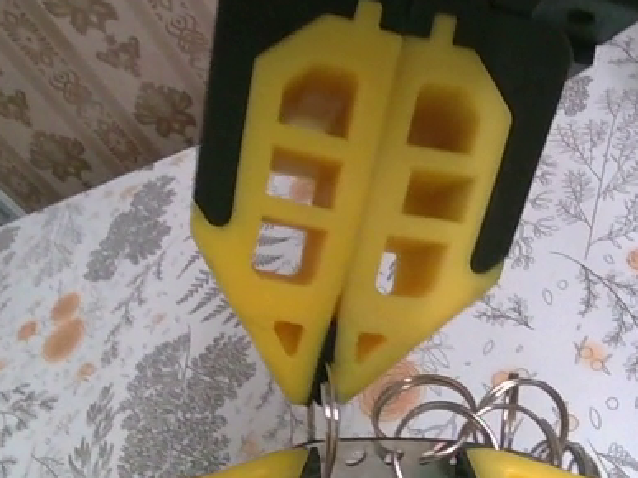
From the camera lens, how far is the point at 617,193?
0.385 m

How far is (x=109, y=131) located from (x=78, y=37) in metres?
0.112

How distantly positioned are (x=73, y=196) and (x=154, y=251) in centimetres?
20.4

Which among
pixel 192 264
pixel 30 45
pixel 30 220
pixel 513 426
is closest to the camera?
pixel 513 426

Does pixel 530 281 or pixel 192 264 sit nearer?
pixel 530 281

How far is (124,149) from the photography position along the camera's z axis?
0.750 m

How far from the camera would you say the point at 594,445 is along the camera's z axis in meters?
0.293

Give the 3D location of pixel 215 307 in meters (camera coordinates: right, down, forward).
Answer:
(-0.076, 0.051, 0.486)

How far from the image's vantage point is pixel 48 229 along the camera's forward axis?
0.693m

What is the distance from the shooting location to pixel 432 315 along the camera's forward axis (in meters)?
0.104

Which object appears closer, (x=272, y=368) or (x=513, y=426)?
(x=272, y=368)

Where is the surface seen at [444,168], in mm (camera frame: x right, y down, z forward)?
(19, -11, 97)

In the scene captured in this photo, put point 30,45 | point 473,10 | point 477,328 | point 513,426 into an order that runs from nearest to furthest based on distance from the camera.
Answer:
point 473,10 → point 513,426 → point 477,328 → point 30,45

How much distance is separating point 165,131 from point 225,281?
663 mm

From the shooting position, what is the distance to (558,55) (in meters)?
0.094

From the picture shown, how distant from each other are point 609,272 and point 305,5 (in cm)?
31.3

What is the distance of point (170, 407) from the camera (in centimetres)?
43.9

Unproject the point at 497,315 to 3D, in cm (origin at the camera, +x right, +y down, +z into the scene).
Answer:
(10.4, 4.5, 36.7)

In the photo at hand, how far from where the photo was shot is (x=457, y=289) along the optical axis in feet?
0.339

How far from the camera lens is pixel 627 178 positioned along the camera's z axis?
38.8 cm

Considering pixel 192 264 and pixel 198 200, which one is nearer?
pixel 198 200

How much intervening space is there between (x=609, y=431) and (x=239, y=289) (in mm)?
258

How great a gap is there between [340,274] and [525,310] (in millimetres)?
285
